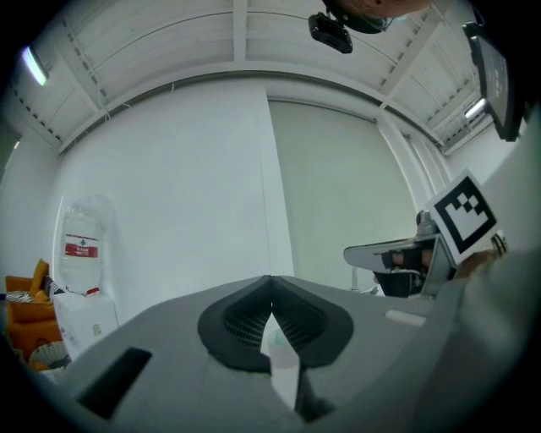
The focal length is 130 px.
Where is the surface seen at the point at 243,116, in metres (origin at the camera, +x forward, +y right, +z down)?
(0.733, -0.189, -0.675)

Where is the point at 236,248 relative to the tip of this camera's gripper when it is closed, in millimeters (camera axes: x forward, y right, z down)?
(393, -149, 82)

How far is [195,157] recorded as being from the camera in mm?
605

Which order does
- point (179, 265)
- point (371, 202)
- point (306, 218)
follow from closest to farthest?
point (179, 265) < point (306, 218) < point (371, 202)

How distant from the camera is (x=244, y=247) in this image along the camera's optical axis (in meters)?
0.507

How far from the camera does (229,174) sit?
0.592 m

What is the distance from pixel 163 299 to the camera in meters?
0.403

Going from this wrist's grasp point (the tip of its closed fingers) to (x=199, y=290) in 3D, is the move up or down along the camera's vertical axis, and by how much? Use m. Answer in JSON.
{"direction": "down", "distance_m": 0.257}

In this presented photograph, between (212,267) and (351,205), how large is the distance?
0.917 m

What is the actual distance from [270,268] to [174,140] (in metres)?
0.932

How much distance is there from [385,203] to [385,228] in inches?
9.11

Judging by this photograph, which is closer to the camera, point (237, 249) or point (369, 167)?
point (237, 249)

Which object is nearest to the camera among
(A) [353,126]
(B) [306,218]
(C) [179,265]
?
(C) [179,265]

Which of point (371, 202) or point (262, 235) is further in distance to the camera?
point (371, 202)

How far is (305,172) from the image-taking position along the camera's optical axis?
84.7 centimetres

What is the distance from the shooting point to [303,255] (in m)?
0.683

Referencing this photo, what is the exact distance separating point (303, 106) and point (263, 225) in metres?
1.400

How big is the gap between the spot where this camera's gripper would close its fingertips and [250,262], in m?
0.417

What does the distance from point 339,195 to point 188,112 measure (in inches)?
50.74

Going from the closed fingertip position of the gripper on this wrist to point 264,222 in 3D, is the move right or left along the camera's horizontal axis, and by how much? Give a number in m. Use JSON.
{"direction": "left", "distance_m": 0.036}

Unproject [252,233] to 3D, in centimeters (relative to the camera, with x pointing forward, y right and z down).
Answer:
(52.5, -7.7, 7.8)

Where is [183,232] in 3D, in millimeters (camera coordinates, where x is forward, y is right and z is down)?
(495, -382, 79)

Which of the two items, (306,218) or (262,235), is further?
(306,218)

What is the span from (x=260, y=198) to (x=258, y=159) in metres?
0.225

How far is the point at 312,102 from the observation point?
3.666ft

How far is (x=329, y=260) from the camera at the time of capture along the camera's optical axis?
0.686 m

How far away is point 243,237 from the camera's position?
0.518 m
